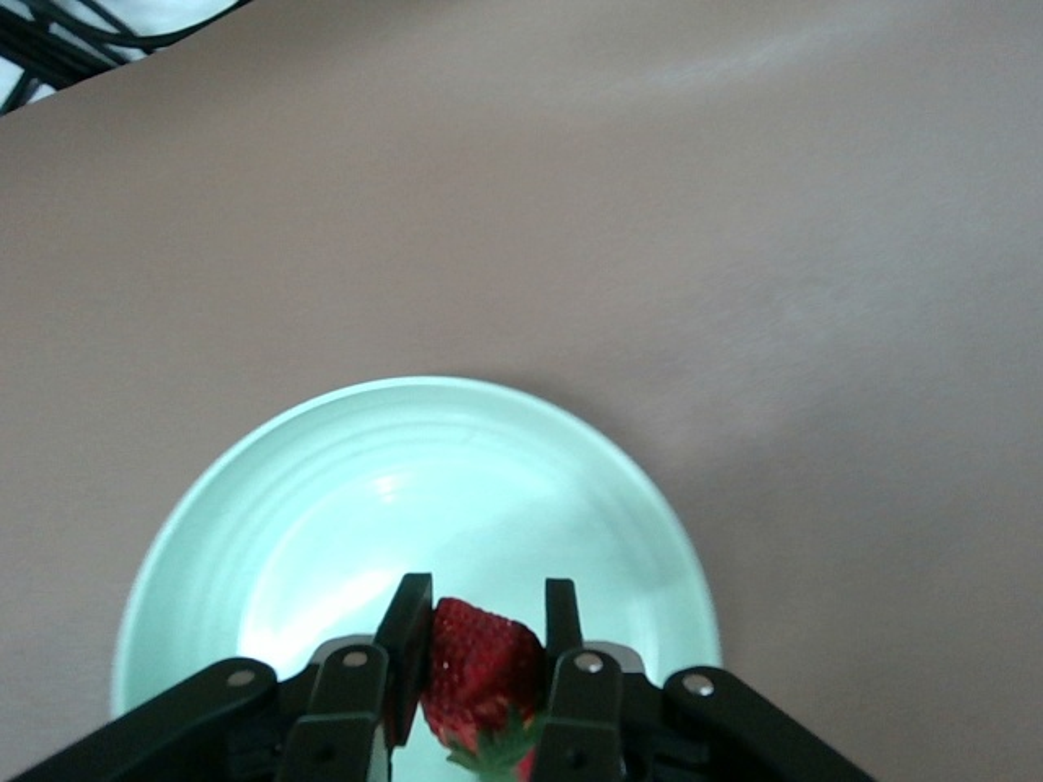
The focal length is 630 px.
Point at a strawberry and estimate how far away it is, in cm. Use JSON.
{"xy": [483, 693], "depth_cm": 13.4}
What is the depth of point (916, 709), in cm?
23.6
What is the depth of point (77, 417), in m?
0.244
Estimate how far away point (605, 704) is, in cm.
10.3
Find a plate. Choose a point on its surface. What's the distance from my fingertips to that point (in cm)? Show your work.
Where the fingertips would meet: at (487, 636), depth ≈ 16.4 cm
Plate: at (468, 481), depth ≈ 23.8 cm
Ahead = object depth - fingertip depth = 23.8 - 16.4 = 7.4 cm
Right of the fingertips ≈ -1.2 cm
Down from the fingertips ≈ -3.1 cm
Distance = √(ahead² + right² + down²) = √(7.4² + (-1.2)² + (-3.1)²) = 8.1 cm
